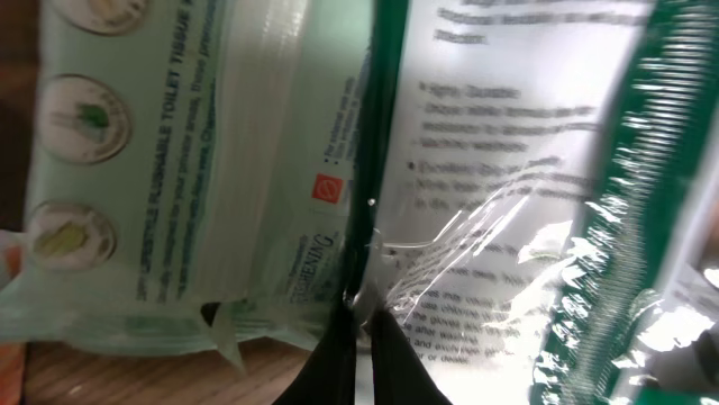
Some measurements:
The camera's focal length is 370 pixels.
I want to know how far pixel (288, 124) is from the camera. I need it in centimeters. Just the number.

8.2

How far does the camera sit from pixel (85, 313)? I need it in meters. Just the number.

0.086

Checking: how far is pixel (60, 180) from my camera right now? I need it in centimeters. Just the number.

7.7

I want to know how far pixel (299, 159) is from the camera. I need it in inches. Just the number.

3.3

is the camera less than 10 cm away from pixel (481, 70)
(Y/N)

Y

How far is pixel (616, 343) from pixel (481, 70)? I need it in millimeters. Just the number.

79

